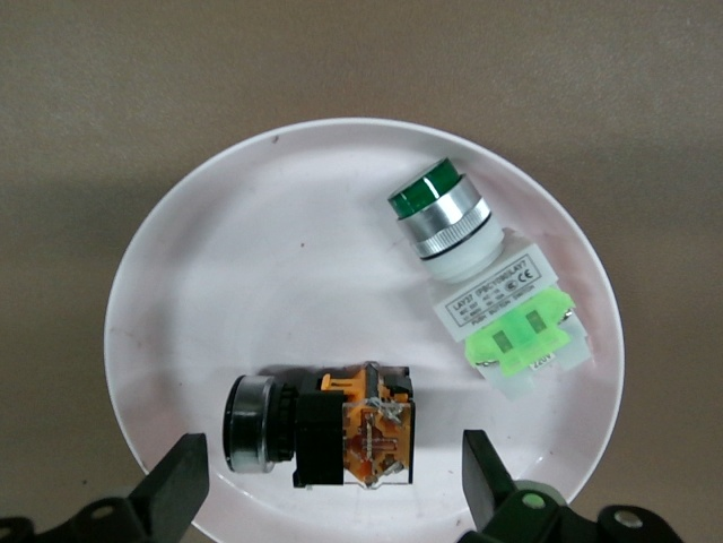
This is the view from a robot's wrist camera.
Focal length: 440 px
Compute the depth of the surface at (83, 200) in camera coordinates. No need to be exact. 16 cm.
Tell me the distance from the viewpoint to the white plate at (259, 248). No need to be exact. 16 cm.
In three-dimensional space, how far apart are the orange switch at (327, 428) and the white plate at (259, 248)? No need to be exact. 7 cm.
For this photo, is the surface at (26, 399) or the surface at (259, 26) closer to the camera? The surface at (259, 26).
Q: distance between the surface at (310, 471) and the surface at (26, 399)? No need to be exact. 14 cm.
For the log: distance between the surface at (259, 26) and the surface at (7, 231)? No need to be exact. 13 cm.
